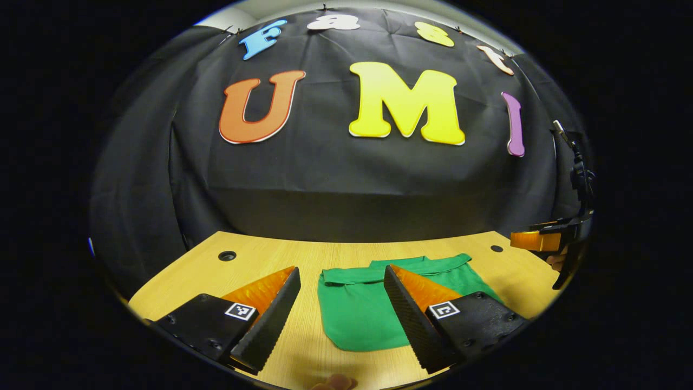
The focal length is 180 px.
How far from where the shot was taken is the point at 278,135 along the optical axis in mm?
419

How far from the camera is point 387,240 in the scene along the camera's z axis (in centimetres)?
51.7

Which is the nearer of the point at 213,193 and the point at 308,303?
the point at 308,303

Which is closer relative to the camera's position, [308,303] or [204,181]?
[308,303]

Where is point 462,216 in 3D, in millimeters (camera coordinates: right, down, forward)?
(390, 71, 484)

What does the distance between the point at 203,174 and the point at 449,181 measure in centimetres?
77.6

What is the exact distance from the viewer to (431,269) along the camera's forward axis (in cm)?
35.7

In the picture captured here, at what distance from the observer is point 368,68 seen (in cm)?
37.1

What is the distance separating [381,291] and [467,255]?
30.1 cm

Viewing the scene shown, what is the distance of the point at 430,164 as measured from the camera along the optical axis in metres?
0.444

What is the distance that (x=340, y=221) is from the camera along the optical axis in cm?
48.8

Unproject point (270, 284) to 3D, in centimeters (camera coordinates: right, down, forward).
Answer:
(-5.1, 6.6, 9.6)

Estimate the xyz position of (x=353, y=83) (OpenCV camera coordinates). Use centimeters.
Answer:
(2.1, -36.8, 38.9)

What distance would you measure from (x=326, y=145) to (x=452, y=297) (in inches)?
17.08

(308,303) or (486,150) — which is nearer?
(308,303)

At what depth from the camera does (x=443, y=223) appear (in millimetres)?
499

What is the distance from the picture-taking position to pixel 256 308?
0.213 ft

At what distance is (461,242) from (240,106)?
0.897 meters

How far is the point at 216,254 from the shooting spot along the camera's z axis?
39.5 centimetres

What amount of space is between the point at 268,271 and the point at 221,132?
48.8 cm

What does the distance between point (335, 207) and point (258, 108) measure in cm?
41.4
